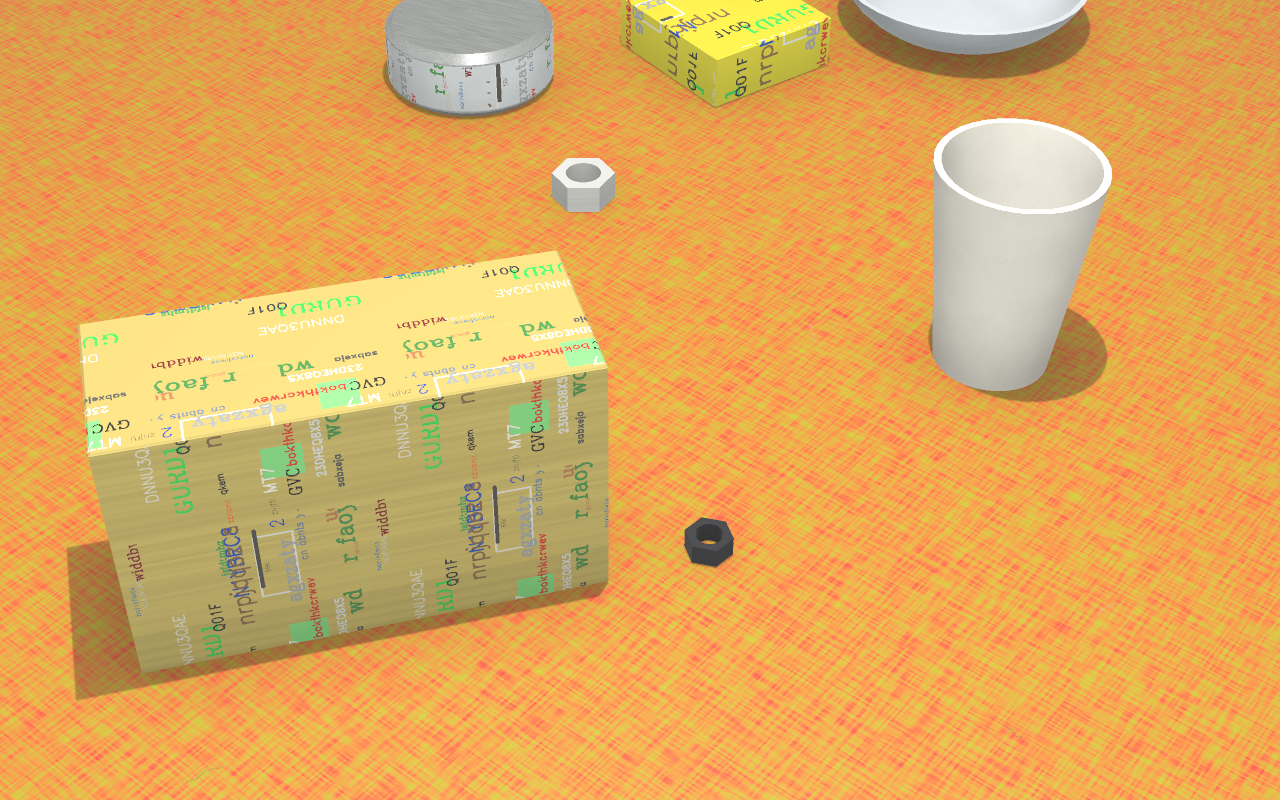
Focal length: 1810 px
Q1. Estimate how far from the lens the nut at (583,184) is. In cm, please. No need to be exact. Write numbers in words.
A1. Eighty-three centimetres

Q2. Please compute the straight-line distance between the can at (469,54) and the box at (727,42). In cm, please. No need to be exact. Write numbers in words.
A2. Thirteen centimetres

Q3. So which is further, the box at (727,42) or the cup at (1008,250)?
A3. The box

Q4. How far is the can at (469,54) beyond the spot at pixel (962,153) as seen from the camera (cm)? No need to be exact. Write numbers in words.
A4. Sixteen centimetres

Q5. What distance is the spot at pixel (541,376) from the camera at (cm)? No need to be exact. Write numbers in words.
A5. Fifty-nine centimetres

Q6. Can you tell how far the spot at pixel (489,65) is from the camera (cm)? No need to be exact. Write numbers in words.
A6. Eighty-nine centimetres

Q7. camera to the spot at pixel (1275,384) distance pls
In cm, please. No need to be exact. Write numbers in words.
A7. Seventy-five centimetres

Q8. The nut at (583,184) to the spot at pixel (1275,384), how far (cm)? No need to be exact. Write numbers in words.
A8. Thirty-two centimetres

